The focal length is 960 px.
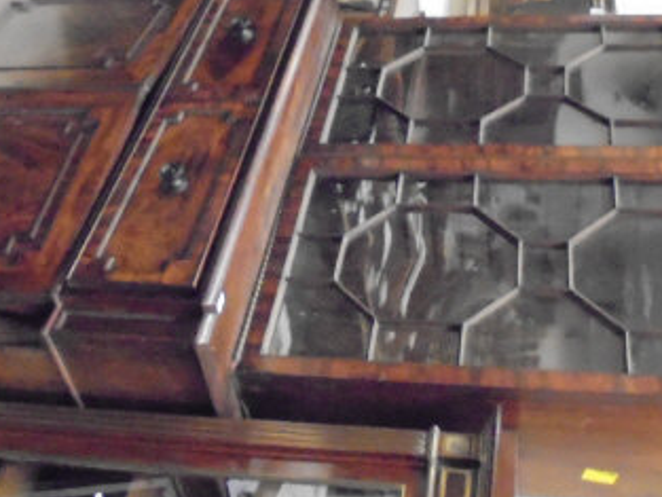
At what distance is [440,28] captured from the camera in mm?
1802

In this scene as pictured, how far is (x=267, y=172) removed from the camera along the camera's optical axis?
143cm

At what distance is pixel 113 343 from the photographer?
1249 mm

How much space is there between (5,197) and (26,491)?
41cm

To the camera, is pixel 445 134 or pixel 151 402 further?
pixel 445 134

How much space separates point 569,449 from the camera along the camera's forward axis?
136 cm

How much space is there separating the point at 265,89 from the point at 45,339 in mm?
503

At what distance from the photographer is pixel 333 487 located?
1.21 meters

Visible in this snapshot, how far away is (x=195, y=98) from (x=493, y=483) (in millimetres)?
732

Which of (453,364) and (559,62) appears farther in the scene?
(559,62)

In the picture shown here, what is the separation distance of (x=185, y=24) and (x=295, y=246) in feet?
1.50

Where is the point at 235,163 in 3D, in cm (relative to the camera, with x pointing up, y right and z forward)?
(12, -14, 137)

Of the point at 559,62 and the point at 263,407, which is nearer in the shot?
the point at 263,407

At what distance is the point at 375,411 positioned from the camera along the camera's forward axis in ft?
4.36

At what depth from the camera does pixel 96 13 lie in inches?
67.9

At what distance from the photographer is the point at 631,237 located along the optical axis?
142cm

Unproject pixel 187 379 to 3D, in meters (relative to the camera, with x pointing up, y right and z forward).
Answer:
(-0.17, -0.19, 1.28)

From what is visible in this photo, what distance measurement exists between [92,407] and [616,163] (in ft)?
2.85

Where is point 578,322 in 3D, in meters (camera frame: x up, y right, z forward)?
(-0.10, 0.34, 1.32)

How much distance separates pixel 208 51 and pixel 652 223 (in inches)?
29.7

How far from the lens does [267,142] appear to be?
1.42 meters
